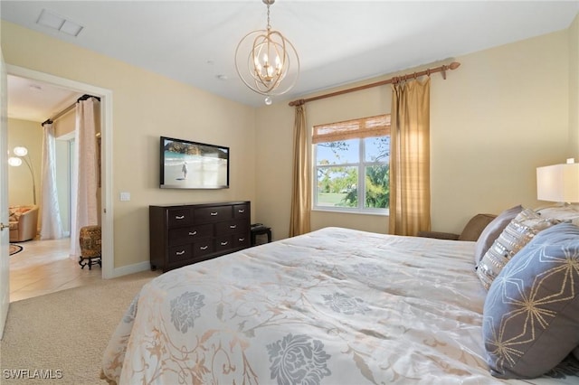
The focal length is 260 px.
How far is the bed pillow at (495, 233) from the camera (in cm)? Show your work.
Opposite edges: (521, 204), (474, 263)
Physical size ≈ 45.1 cm
Size in the image = √((521 − 474)² + (263 − 204)²) = 75 px
Depth = focal length × physical size ÷ size in the image = 260 × 45.1 ÷ 75 = 156.3 cm
